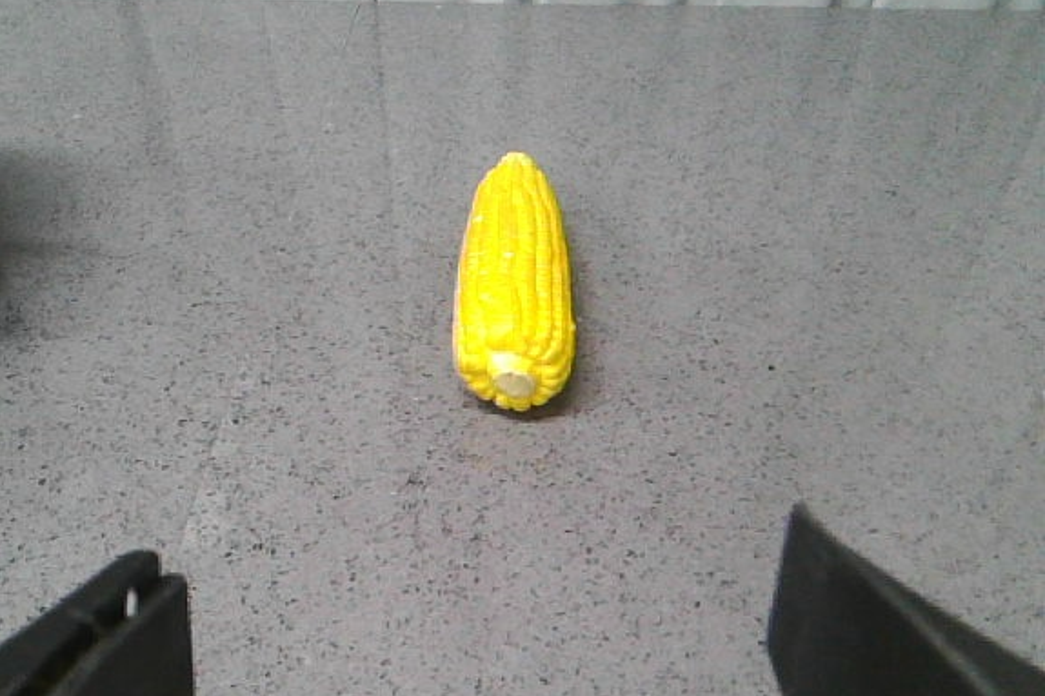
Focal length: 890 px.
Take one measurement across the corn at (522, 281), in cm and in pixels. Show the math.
Real size ≈ 4.9 cm
Edges: (457, 281), (569, 281)
Size in pixels = 569 - 457 = 112 px
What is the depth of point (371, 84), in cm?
60.6
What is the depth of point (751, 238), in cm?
47.5
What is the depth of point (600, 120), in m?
0.571
